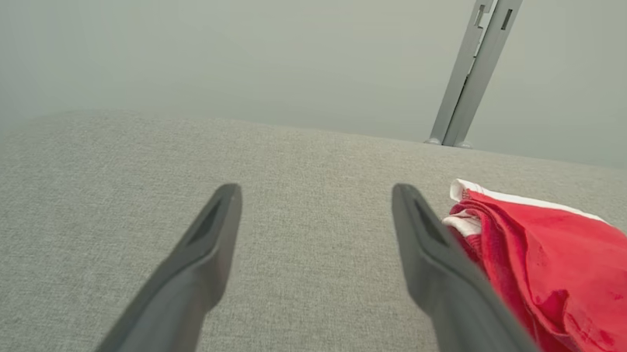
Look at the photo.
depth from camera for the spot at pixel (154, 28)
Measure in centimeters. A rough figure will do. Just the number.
66
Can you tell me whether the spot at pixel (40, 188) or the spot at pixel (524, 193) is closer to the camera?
spot at pixel (40, 188)
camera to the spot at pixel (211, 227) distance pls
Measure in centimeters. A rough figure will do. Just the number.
9
